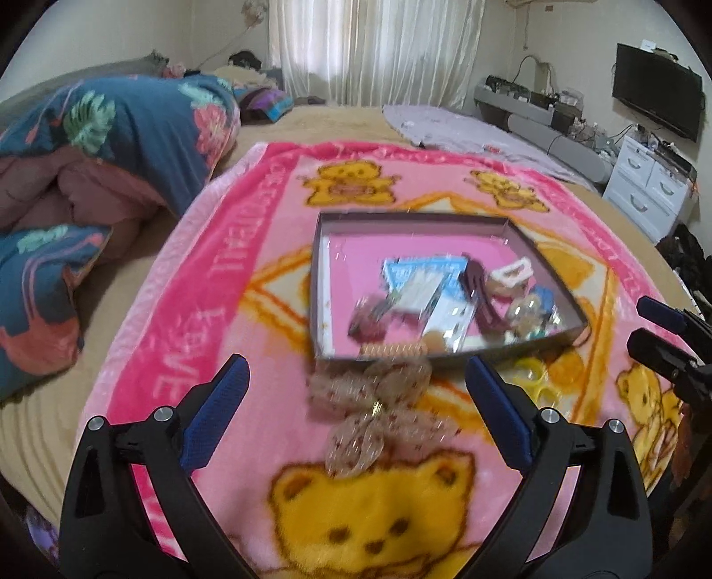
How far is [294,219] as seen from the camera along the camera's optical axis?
1.364 feet

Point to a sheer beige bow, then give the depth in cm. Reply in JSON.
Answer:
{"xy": [374, 410], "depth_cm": 18.6}

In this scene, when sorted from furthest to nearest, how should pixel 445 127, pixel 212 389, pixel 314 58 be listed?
pixel 314 58 > pixel 445 127 > pixel 212 389

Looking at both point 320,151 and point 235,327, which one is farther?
point 320,151

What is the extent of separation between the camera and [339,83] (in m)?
2.093

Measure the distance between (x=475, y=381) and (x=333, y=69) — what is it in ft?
9.196

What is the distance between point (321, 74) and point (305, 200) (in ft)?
7.956

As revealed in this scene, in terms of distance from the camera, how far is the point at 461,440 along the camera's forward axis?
0.594 ft

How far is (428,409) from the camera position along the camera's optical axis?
0.204 m

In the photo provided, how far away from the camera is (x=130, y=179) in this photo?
0.292m

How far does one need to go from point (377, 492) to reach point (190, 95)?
0.624 m

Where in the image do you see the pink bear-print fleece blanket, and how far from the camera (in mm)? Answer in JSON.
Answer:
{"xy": [187, 312], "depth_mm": 276}

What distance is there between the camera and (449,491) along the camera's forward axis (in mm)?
150

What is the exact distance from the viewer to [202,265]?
33.4 centimetres

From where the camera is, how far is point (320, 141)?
0.785 meters

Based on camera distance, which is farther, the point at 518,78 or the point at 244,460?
the point at 518,78

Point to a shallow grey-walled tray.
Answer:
(318, 285)

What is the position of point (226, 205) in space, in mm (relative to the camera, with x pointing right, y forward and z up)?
(-230, 439, 141)

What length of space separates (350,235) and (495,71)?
10.399ft

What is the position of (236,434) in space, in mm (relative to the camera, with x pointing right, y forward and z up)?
(-95, 182, -121)
